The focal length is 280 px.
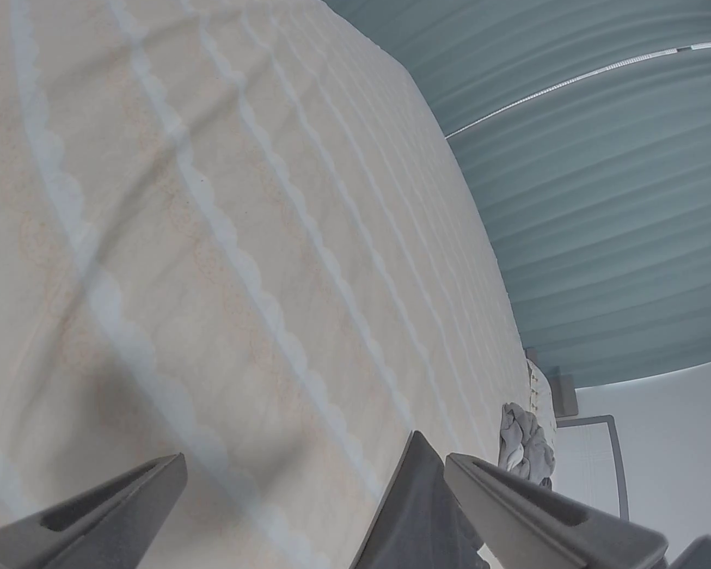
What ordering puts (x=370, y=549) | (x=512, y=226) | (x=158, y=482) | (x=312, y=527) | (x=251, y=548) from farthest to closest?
(x=512, y=226), (x=370, y=549), (x=312, y=527), (x=251, y=548), (x=158, y=482)

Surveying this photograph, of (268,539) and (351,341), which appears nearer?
(268,539)

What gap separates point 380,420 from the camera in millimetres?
217

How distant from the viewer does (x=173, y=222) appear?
127mm

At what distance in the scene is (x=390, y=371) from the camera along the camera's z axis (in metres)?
0.249

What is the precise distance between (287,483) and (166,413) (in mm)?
81

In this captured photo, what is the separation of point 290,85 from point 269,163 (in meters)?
0.131

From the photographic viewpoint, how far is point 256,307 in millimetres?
155

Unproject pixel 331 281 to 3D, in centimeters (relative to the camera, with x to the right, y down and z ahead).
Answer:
(-1.8, -0.2, 21.8)

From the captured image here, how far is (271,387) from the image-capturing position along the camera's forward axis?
0.477 feet

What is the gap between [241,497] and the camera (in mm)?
108

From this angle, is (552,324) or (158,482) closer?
(158,482)

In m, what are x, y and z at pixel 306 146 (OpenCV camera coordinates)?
(-0.042, -0.128, 0.246)

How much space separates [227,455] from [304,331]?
9.0cm

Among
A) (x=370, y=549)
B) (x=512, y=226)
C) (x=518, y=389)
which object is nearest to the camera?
(x=370, y=549)

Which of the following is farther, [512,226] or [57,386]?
[512,226]

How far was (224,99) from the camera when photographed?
0.588ft

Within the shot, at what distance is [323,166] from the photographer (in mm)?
259

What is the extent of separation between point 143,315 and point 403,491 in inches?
9.16

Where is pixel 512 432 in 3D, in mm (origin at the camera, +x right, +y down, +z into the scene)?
(378, 327, 567)

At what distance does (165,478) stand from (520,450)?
726 millimetres

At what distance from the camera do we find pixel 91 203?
0.094m

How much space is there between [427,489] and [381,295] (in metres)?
0.193
